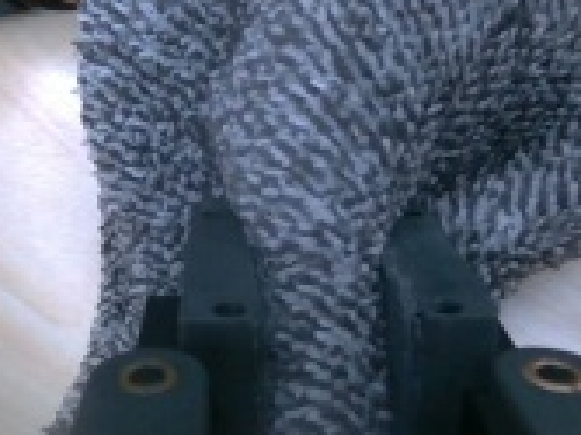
1. the depth at the cloth at (474, 57)? [metres]
0.087 m.
2. Which is the closer of the two, the point at (554, 245) or the point at (579, 283)?
The point at (554, 245).
3. i need the depth for the point at (297, 154)
[metres]
0.085 m.
4. What depth would a depth sensor at the camera report for the point at (335, 231)? [metres]
0.083 m.
5. If I'm looking through this camera, how far away is the point at (269, 50)? [metres]
0.089 m.
6. I want to know how far the point at (579, 283) is from the cloth at (474, 57). [metres]
0.061 m.
